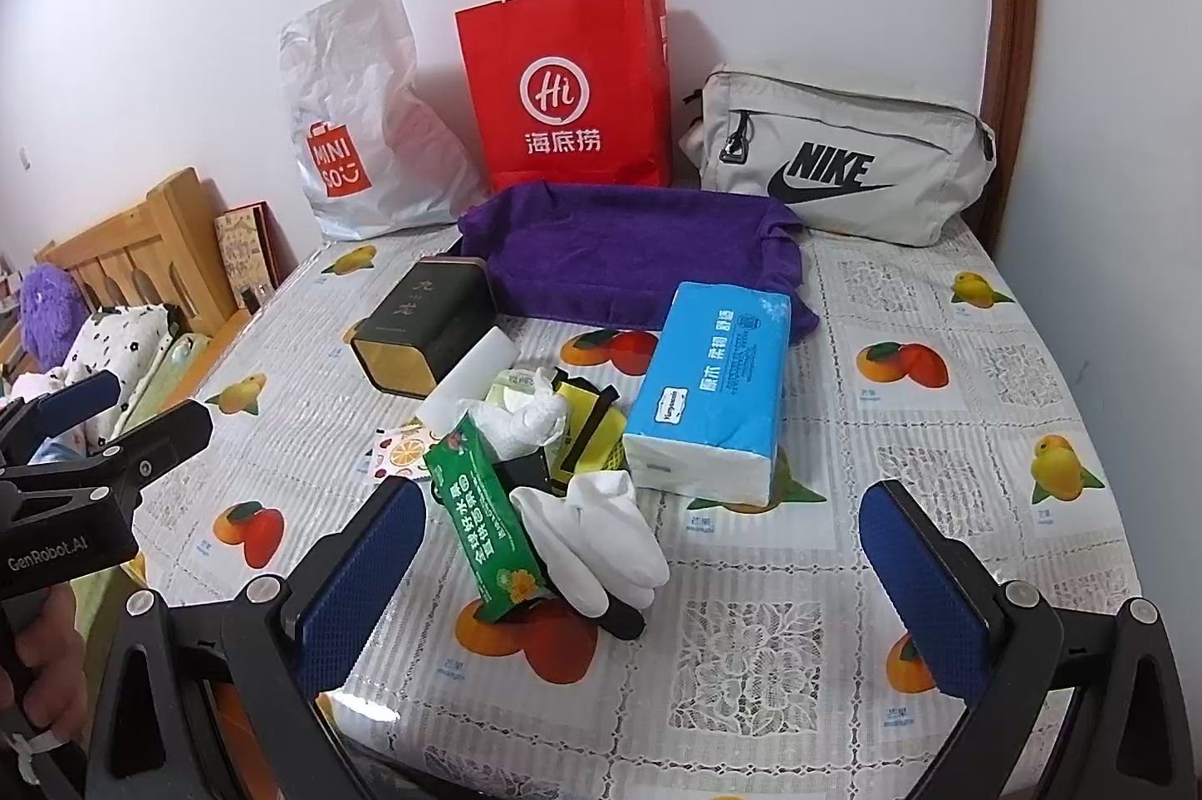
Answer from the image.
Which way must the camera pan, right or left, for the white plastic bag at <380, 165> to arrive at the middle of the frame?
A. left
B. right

A

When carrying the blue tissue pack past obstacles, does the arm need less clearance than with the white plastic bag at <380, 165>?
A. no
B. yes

B

